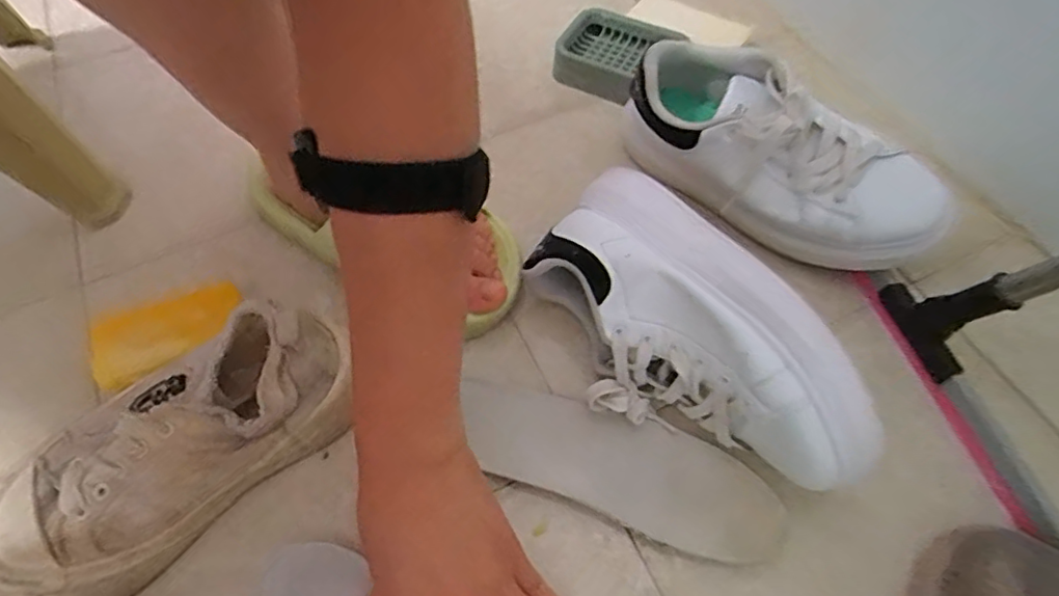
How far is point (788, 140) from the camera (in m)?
0.445
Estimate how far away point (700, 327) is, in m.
0.367
